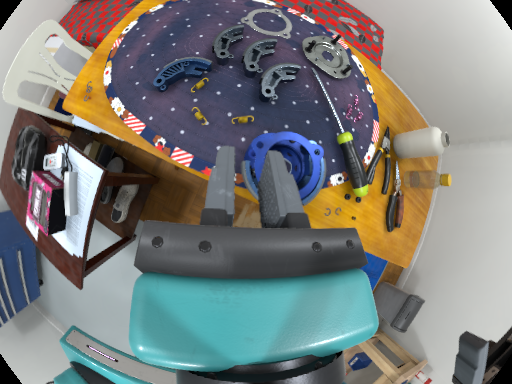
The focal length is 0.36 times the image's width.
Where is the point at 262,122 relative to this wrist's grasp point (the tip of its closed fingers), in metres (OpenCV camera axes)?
(0.016, -0.084, 0.121)

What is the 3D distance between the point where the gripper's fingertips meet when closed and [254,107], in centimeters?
15.9

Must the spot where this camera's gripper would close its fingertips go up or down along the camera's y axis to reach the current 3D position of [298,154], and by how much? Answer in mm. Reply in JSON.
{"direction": "up", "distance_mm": 38}

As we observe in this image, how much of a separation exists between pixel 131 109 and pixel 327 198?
13.45 inches

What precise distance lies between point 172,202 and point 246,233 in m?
0.988

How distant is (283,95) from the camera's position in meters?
0.254

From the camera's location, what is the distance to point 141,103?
0.216 m

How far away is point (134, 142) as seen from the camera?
0.222 m

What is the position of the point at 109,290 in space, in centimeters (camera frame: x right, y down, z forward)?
(-105.5, 70.9, 87.4)

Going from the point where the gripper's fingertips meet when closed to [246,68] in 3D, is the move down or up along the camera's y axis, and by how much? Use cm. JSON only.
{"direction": "up", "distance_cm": 16.1}

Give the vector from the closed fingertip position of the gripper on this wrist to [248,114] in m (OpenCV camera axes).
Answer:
(-0.005, -0.095, 0.116)

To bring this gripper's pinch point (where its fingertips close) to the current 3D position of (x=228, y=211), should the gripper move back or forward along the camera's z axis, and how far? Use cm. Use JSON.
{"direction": "back", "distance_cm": 4.9}

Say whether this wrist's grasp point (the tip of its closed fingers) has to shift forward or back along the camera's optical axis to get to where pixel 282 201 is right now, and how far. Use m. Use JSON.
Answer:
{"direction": "back", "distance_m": 0.040}

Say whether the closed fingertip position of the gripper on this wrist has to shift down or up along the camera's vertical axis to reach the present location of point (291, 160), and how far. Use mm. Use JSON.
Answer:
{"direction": "up", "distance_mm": 29}

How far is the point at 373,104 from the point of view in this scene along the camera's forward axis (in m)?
0.288

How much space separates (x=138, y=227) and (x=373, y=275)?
145.9cm

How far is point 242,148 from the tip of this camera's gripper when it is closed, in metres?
0.126

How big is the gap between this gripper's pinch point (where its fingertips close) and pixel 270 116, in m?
0.157

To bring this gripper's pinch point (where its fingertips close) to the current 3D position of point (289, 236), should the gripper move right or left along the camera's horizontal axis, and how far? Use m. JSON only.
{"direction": "right", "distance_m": 0.019}

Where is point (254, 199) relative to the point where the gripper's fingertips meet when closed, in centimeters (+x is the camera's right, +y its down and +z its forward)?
(0.4, 2.7, 12.8)
